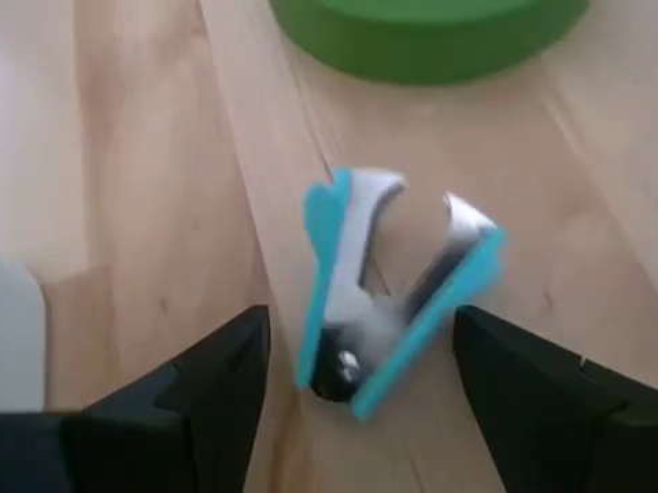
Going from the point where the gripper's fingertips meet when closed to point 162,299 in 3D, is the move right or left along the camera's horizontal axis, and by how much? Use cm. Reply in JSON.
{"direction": "left", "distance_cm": 5.2}

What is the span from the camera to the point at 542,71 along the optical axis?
0.125 m

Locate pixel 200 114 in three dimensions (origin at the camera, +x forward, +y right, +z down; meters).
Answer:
(0.133, -0.039, -0.040)

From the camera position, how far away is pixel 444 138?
121 mm

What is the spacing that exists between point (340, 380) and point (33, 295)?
0.082m

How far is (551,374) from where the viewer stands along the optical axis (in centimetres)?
7.0

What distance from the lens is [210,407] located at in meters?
0.065

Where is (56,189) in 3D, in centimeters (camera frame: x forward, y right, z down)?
(13.0, -8.0, -1.7)

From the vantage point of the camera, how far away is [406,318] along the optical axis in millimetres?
100

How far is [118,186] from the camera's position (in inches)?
5.02

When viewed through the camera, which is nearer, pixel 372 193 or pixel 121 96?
pixel 372 193

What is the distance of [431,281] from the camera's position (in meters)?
0.103

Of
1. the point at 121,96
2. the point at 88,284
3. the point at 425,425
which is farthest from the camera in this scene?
the point at 121,96

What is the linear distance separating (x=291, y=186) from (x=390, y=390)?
58mm

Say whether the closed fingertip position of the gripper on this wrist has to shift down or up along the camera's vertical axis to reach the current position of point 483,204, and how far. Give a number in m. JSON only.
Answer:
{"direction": "up", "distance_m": 0.031}

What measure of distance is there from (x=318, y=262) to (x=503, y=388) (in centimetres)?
4.8

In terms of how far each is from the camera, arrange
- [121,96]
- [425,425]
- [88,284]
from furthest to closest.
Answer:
[121,96] → [88,284] → [425,425]

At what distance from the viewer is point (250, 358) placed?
0.085 meters

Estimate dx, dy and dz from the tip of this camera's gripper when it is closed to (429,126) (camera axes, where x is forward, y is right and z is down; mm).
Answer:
(13, 18, -53)

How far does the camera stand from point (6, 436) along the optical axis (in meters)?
0.035

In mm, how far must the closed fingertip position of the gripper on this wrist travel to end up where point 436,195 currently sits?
39

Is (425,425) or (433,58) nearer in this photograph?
(425,425)

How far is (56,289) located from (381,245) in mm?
88

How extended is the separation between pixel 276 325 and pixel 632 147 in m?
0.101

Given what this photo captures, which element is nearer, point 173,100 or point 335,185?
point 335,185

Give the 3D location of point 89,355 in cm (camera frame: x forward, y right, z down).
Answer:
(11.1, -6.0, 2.8)

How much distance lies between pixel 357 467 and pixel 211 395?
0.046m
